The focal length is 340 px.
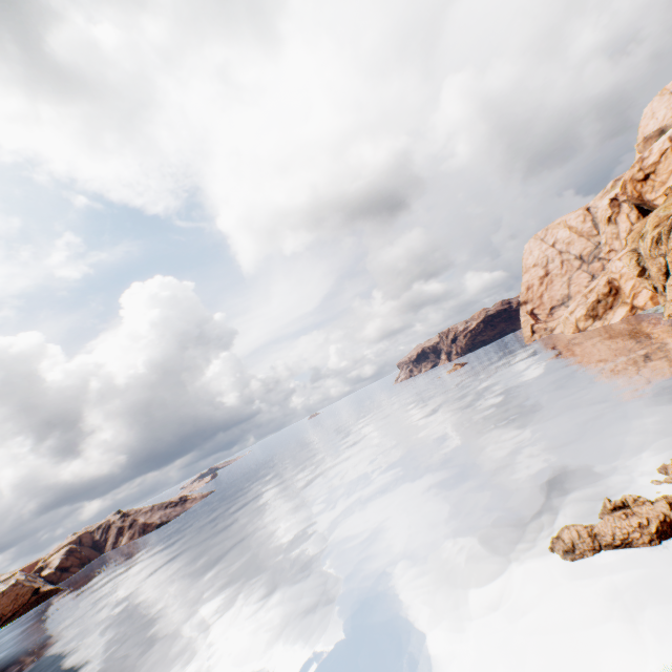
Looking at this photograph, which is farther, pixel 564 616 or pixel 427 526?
pixel 427 526

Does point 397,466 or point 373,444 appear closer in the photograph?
point 397,466

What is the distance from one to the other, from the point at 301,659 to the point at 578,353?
57576mm

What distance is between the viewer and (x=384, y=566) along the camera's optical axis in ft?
78.2

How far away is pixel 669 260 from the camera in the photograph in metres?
48.2

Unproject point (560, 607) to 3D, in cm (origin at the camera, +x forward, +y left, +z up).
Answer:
(1440, -961, -1163)

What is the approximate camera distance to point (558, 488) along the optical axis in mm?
22453

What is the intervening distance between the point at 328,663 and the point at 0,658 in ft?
222

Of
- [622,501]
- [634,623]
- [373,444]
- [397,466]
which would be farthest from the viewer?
[373,444]

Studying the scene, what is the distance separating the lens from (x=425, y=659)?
15148mm

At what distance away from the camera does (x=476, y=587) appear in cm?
1778

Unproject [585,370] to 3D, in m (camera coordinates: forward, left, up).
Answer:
(44.66, -33.14, -4.54)

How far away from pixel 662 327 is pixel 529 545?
149 feet

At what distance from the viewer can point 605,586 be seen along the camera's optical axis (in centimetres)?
1429

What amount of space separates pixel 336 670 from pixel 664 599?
1491cm

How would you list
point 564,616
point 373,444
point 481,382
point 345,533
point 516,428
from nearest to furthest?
point 564,616
point 345,533
point 516,428
point 373,444
point 481,382

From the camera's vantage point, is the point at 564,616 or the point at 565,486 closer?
the point at 564,616

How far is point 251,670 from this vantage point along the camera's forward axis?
20250 millimetres

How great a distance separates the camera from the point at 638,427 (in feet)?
81.4

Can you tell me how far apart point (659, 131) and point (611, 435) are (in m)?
88.3

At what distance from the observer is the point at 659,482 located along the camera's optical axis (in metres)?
18.4

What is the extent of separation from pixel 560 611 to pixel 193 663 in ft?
82.0

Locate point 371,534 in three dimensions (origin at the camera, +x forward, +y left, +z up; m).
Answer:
(29.56, -3.09, -17.51)
